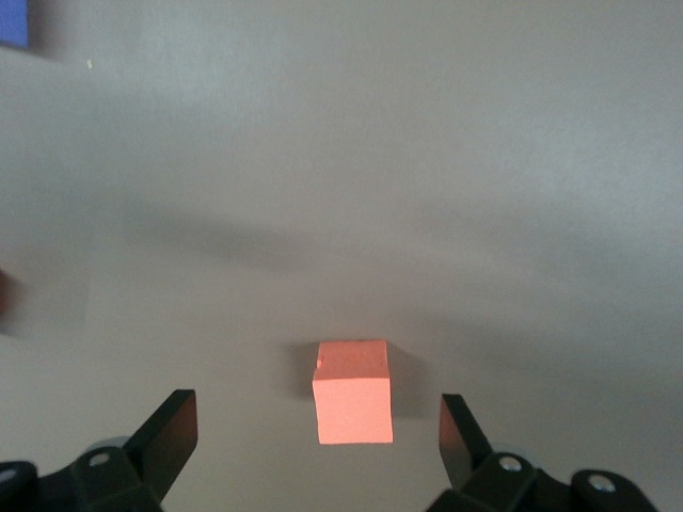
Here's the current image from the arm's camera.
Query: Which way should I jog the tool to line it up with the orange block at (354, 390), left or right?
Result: For the orange block at (354, 390), it's right.
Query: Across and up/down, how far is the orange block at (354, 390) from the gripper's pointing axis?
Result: Move 1.8 cm to the right and 5.0 cm down.
